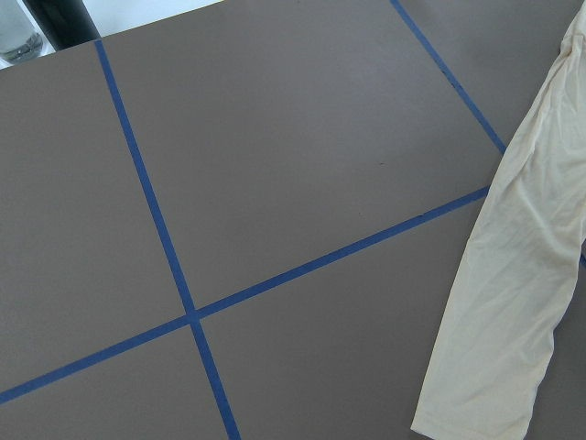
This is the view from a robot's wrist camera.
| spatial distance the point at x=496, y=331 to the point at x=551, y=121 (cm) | 27.3 |
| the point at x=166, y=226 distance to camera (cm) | 46.4 |
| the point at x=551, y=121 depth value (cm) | 51.6 |
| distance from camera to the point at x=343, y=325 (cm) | 42.5 |
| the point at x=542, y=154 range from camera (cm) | 49.7 |
